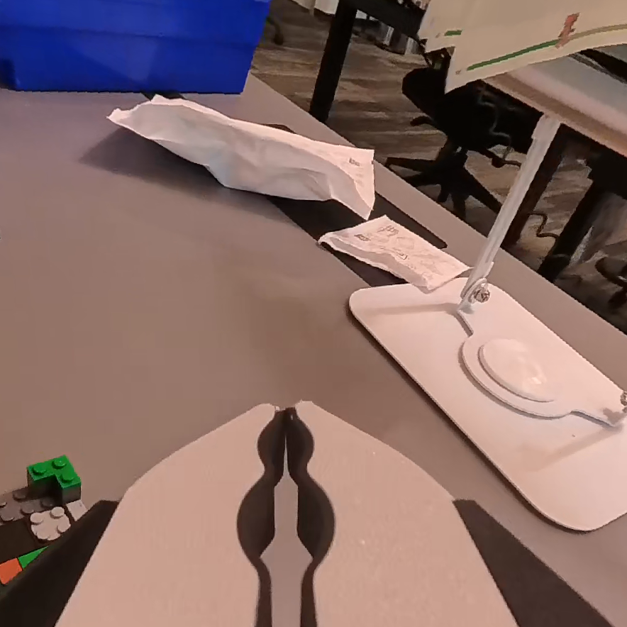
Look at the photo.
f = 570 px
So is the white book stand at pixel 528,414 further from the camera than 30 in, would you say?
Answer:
No
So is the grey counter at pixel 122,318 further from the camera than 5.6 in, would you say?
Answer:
Yes
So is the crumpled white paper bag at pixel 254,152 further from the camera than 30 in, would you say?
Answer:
No
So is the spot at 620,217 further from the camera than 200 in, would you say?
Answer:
No
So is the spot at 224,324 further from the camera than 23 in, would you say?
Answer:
No
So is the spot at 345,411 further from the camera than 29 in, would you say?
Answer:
No
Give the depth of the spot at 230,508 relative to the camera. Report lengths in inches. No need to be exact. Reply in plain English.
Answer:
The camera is 3 in from the spot at 230,508.
